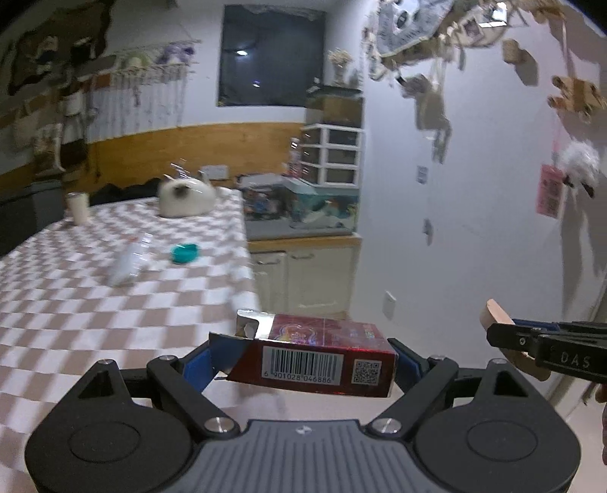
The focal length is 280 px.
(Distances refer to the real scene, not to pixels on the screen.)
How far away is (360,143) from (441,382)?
134.1cm

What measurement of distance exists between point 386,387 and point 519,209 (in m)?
0.631

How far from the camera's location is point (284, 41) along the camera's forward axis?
55.22 inches

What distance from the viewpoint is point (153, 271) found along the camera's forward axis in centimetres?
41.7

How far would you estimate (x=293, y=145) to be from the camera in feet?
4.587

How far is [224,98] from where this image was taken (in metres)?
1.470

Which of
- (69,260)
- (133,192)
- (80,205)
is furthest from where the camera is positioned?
(133,192)

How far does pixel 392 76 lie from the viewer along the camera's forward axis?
87.8 cm

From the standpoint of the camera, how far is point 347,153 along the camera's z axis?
1234 millimetres

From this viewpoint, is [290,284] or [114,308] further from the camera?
[290,284]

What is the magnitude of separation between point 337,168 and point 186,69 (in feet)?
3.812

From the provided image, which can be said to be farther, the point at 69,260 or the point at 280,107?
the point at 280,107

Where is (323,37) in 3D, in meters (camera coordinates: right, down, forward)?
(0.143, -1.661, 1.440)

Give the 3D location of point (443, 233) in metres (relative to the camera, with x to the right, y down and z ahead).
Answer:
(0.432, -0.132, 0.789)

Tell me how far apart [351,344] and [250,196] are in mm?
1396

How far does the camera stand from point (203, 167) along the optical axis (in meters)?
1.595

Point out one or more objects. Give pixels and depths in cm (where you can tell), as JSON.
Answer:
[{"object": "pale cup", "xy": [77, 206], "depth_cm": 67.8}, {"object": "crumpled clear plastic bag", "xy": [126, 261]}, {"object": "checkered table", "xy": [95, 310], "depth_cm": 30.4}, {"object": "red cigarette box", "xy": [314, 354], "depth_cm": 11.7}, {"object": "teal cap", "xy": [185, 253], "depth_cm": 48.0}, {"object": "white cat-shaped pot", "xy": [186, 197], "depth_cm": 70.8}]

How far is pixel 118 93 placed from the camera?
3.986 ft
